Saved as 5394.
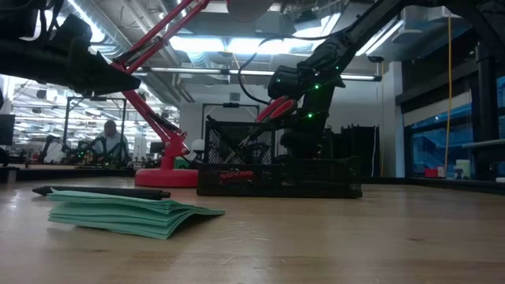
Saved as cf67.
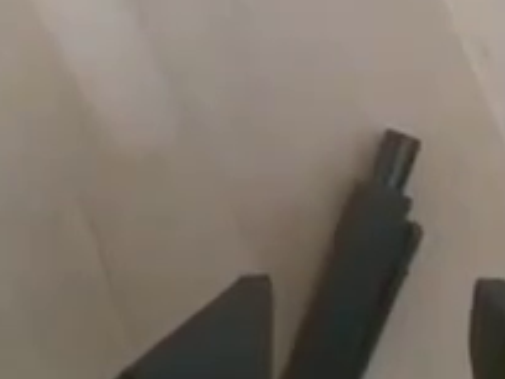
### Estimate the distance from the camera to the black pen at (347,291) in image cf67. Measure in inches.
About 5.2in.

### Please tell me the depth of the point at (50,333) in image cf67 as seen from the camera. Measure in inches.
The depth is 5.1in.

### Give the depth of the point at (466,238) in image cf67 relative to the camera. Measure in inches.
Roughly 5.6in.

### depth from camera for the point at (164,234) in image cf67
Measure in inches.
It's roughly 5.2in from the lens.

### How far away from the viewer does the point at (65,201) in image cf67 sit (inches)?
Somewhere near 5.1in.

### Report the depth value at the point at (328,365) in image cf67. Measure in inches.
5.2in, roughly.

